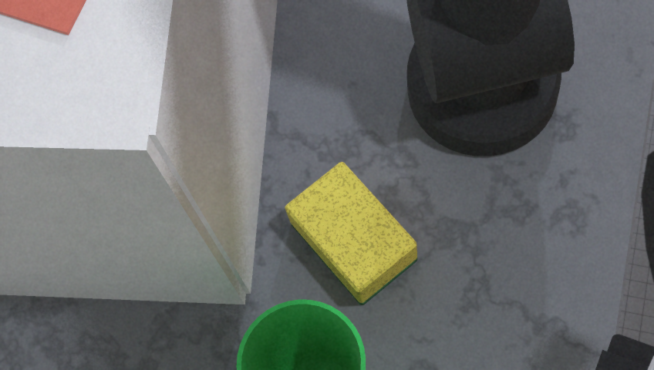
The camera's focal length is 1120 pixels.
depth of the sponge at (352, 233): 803 millimeters.
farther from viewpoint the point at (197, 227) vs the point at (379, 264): The point at (379, 264).
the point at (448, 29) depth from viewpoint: 738 millimeters.
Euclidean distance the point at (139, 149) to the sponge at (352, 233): 278 millimeters.
